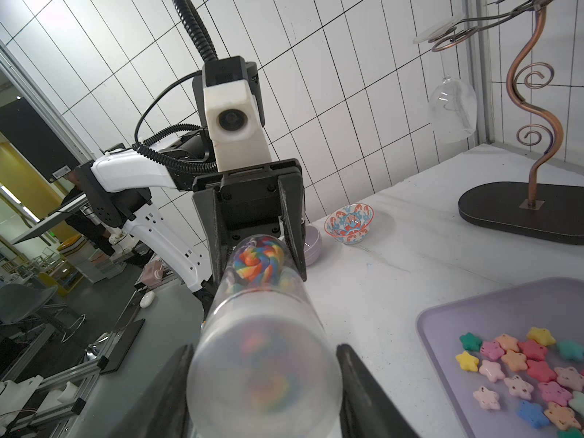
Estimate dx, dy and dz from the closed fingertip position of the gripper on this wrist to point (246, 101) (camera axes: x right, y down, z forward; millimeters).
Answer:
(-20, -122, 63)

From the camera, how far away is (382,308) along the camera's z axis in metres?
0.474

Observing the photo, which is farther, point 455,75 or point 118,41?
point 455,75

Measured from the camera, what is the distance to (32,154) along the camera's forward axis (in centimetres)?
67.6

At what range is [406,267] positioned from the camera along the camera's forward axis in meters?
0.522

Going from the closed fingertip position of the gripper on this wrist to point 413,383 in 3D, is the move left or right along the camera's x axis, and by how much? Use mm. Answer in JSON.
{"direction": "right", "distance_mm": 180}

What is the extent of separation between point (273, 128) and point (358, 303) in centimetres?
47.4

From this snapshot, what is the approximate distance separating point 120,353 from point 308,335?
85.1 cm

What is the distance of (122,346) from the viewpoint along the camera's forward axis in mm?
691

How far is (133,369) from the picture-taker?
0.608 meters

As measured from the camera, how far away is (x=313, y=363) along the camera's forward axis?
80mm

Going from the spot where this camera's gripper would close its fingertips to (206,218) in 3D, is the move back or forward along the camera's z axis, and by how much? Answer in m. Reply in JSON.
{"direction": "forward", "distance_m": 0.094}

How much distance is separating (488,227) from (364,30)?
1.619 ft

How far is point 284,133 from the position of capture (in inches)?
27.60

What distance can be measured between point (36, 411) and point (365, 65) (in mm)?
1271

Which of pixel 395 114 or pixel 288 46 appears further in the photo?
pixel 395 114

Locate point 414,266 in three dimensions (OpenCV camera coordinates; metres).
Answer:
(0.238, 0.088, 0.517)

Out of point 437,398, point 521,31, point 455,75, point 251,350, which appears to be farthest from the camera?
point 455,75

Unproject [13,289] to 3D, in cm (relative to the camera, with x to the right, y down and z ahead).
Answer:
(-236.5, 56.1, 181.0)

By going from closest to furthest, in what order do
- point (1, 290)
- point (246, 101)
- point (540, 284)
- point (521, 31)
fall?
point (246, 101), point (540, 284), point (521, 31), point (1, 290)

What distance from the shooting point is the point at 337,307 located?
0.516 m

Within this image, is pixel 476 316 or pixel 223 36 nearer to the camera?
pixel 476 316

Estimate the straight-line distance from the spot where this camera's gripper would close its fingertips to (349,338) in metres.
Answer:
0.406

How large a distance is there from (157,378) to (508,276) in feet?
1.733

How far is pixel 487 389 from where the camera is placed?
324 millimetres

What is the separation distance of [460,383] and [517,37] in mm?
640

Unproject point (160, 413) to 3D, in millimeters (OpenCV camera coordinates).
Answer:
(-33, 45, 57)
